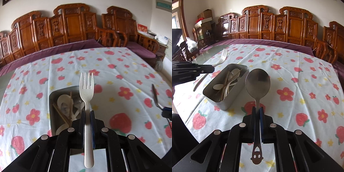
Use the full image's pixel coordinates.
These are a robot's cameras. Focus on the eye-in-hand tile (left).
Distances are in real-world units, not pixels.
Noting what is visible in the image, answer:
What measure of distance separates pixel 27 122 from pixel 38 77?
0.845ft

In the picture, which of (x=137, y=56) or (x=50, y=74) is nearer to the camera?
(x=50, y=74)

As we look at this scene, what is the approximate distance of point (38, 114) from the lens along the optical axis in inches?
10.87

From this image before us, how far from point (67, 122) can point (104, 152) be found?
0.474 feet

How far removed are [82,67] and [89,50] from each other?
22.9 centimetres

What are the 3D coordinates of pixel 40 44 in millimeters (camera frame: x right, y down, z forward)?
(-664, -614, 1015)

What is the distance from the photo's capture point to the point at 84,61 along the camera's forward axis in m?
0.50

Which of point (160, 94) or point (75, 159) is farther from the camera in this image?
point (160, 94)

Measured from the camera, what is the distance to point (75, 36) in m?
1.09

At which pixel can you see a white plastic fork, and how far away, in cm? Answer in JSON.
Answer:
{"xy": [87, 93], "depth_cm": 15.8}

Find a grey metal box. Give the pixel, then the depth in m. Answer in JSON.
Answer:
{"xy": [51, 108], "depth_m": 0.256}

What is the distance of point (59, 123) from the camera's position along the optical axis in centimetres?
24.7

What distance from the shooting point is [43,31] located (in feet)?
3.06

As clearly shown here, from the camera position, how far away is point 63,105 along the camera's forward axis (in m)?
0.27

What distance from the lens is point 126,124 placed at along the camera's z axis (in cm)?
24.0

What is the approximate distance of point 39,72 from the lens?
1.486 feet

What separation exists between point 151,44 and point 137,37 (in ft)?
1.12

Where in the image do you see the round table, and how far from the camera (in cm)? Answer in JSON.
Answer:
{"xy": [116, 69], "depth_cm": 44.9}

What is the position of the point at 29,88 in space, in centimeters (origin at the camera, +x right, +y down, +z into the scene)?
(-28.6, 0.8, 37.0)

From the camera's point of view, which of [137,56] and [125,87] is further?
[137,56]
